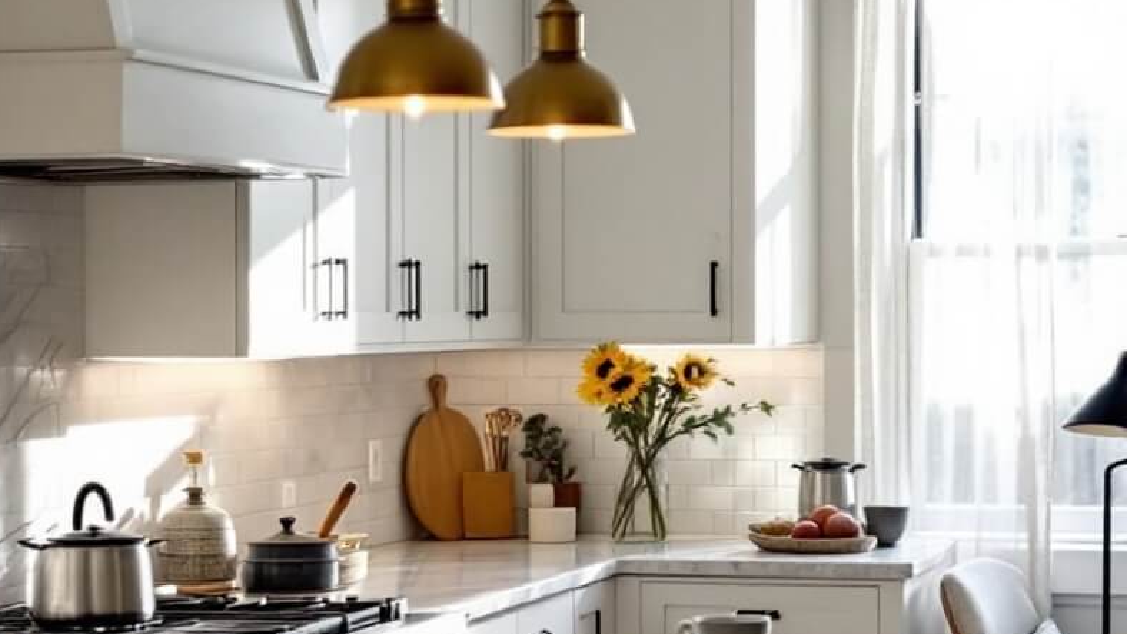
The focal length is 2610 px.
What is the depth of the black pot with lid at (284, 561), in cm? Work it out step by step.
Opposite edges: (241, 563), (338, 563)
Physical span ≈ 18.3 cm
Span in the image = 338 - 241 = 97 px
Distance = focal length * physical span / span in the image = 2610 * 18.3 / 97 = 492.4 cm
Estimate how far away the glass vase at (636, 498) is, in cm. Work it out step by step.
Opposite edges: (639, 456), (639, 542)
Physical span ≈ 22.4 cm
Span in the image = 542 - 456 = 86 px
Distance = focal length * physical span / span in the image = 2610 * 22.4 / 86 = 679.8 cm
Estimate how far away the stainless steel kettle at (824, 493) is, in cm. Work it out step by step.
Opposite edges: (792, 468), (864, 468)
Physical span ≈ 18.1 cm
Span in the image = 864 - 792 = 72 px
Distance = focal length * physical span / span in the image = 2610 * 18.1 / 72 = 656.1 cm
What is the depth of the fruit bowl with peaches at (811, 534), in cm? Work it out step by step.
Opposite edges: (751, 543), (873, 538)
Physical span ≈ 29.5 cm
Span in the image = sqrt((873 - 751)^2 + (543 - 538)^2) = 122 px
Distance = focal length * physical span / span in the image = 2610 * 29.5 / 122 = 631.1 cm
